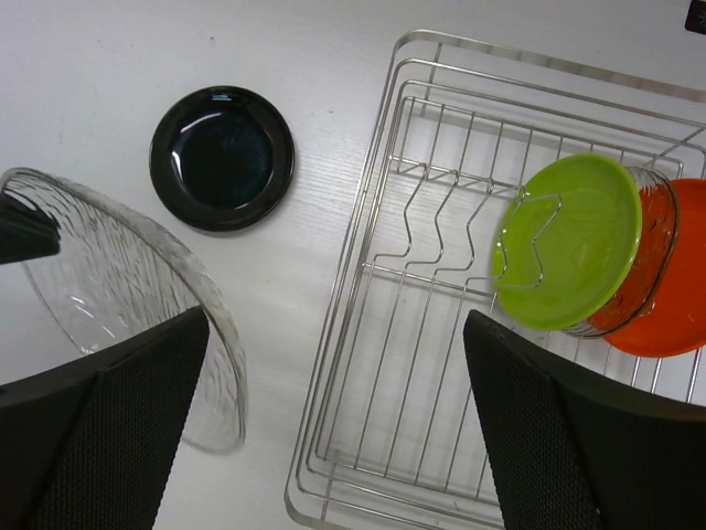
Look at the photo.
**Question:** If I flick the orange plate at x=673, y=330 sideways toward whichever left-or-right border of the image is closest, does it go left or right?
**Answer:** right

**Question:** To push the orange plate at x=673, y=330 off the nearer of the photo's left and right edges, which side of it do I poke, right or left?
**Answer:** left

